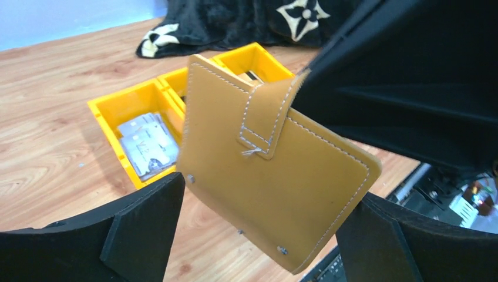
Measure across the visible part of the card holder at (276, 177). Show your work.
Actual span ≈ 9.8 cm
Edges: (187, 81), (349, 214)
Apparent span = √((349 - 187)² + (214 - 81)²) = 210 px
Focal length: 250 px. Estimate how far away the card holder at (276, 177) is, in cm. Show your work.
Depth = focal length × actual span / apparent span = 250 × 9.8 / 210 = 11.7 cm
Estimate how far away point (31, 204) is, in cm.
37.6
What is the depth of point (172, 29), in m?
0.626
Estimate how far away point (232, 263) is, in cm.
37.9
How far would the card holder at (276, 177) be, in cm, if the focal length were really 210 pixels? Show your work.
Depth = focal length × actual span / apparent span = 210 × 9.8 / 210 = 9.8 cm
